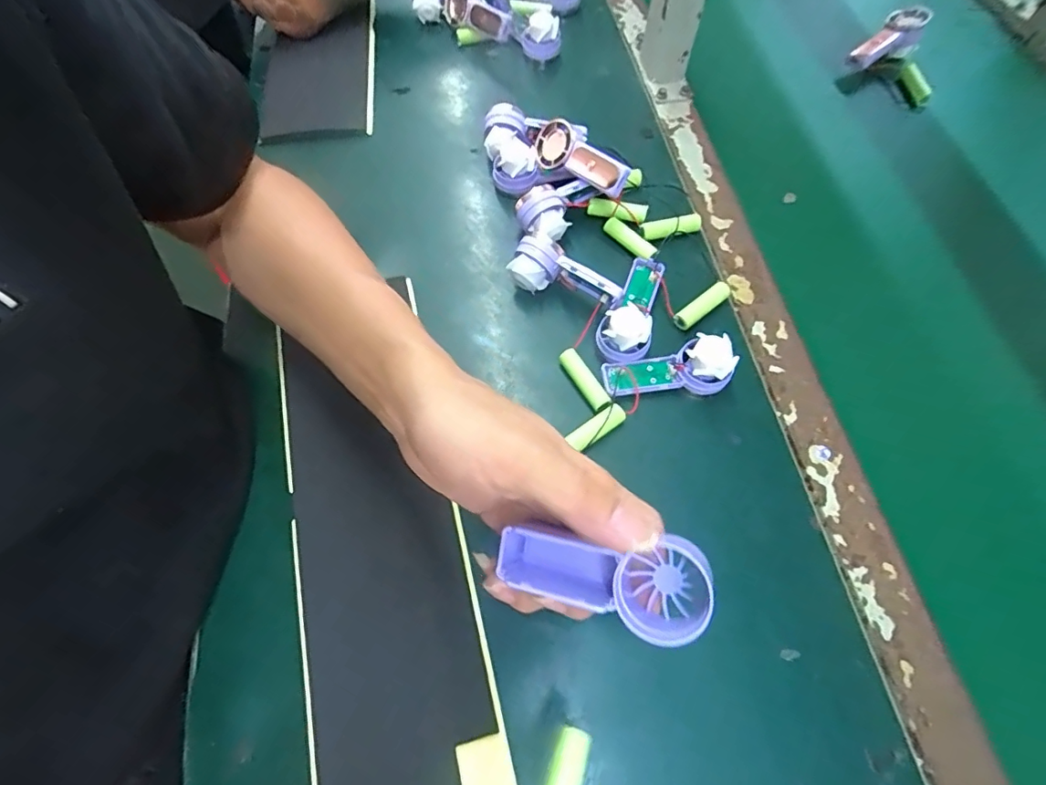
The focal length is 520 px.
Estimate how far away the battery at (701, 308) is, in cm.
39.8
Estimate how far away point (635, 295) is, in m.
0.371
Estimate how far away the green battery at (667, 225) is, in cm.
42.6
